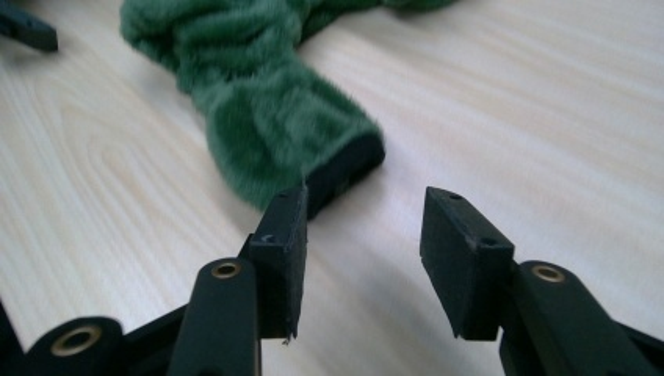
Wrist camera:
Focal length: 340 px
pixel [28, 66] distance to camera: 23.0 cm
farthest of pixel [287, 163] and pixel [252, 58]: pixel [252, 58]
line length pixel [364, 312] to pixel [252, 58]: 13.0 cm
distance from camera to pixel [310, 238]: 14.4 cm
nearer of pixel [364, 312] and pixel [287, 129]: pixel [364, 312]
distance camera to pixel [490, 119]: 16.0 cm
